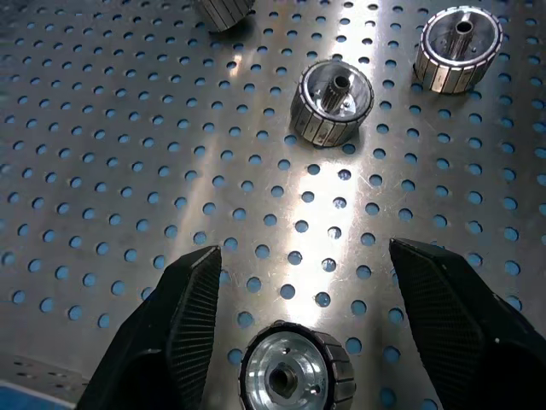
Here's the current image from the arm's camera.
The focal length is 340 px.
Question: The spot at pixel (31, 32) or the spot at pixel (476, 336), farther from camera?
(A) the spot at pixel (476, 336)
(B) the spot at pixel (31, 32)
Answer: B

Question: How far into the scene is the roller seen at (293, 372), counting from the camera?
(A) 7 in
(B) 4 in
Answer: B

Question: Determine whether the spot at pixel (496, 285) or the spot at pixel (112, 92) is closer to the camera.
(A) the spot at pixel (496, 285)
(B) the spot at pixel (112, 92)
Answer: A

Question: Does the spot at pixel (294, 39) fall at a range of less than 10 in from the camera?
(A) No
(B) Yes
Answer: B

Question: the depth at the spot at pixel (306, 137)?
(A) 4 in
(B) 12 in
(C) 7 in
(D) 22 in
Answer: C

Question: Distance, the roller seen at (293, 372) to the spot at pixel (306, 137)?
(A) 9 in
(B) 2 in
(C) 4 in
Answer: C

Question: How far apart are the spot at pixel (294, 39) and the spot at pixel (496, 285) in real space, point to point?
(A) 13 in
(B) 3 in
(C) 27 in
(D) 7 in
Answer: D

